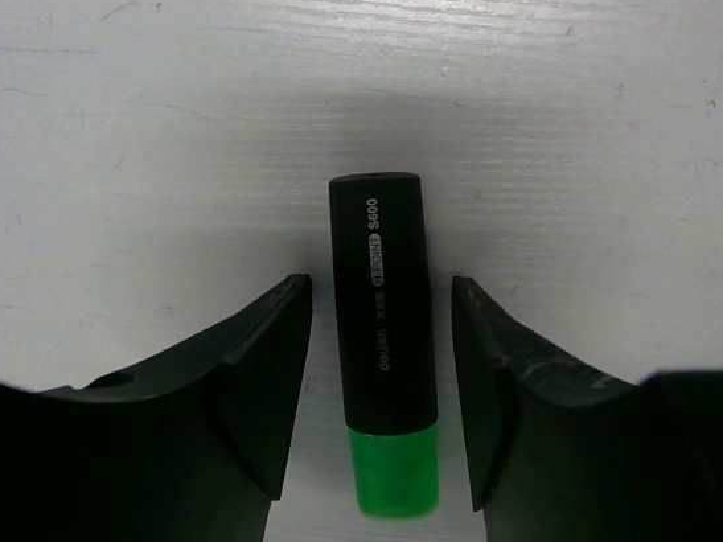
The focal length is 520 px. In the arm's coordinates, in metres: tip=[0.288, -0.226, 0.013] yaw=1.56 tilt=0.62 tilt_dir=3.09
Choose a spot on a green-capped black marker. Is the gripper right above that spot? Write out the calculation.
Green-capped black marker: pixel (382, 287)
Going straight down, the gripper lands at: (378, 288)
Gap right in the image ≈ 0.001 m
Gap up in the image ≈ 0.005 m
Image right, in the arm's axes = (cos(yaw), sin(yaw)) = (cos(1.56), sin(1.56)) = (0.011, 1.000)
Image up, in the arm's axes = (-sin(yaw), cos(yaw)) = (-1.000, 0.011)
Move = gap right × image right + gap up × image up = 0.001 × (0.011, 1.000) + 0.005 × (-1.000, 0.011) = (-0.005, 0.001) m
New position = tip + move = (0.288, -0.226) + (-0.005, 0.001) = (0.283, -0.225) m
Length of the move = √((-0.005)² + 0.001²) = 0.005 m
Lined up (within 0.02 m)? 0.005 < 0.02, so yes
